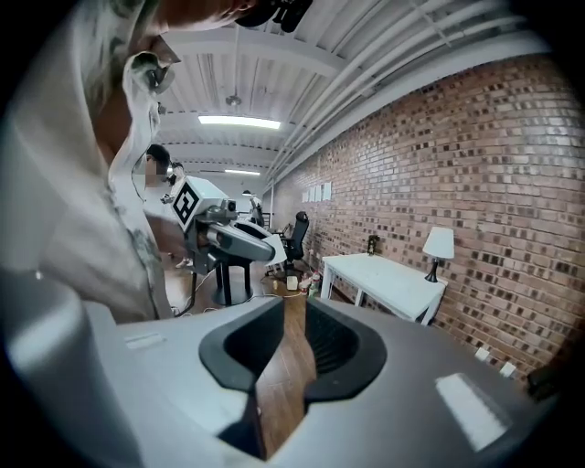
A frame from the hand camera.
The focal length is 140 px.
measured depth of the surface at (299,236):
2.3 metres
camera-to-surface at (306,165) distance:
3.0 metres
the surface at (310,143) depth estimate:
2.8 metres
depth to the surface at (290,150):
3.1 metres
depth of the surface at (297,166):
3.5 metres
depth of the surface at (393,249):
1.1 metres
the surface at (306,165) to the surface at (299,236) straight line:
1.7 metres
